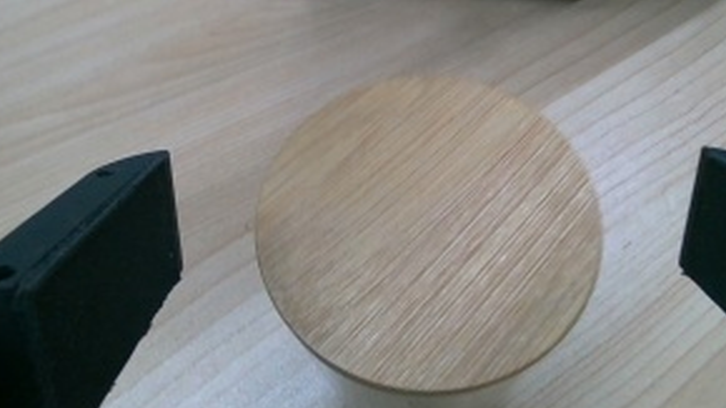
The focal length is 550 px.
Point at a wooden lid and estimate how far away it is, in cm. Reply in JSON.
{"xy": [431, 231], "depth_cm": 10.4}
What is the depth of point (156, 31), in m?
0.257
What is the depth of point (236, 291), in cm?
18.2
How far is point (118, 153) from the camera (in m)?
0.216
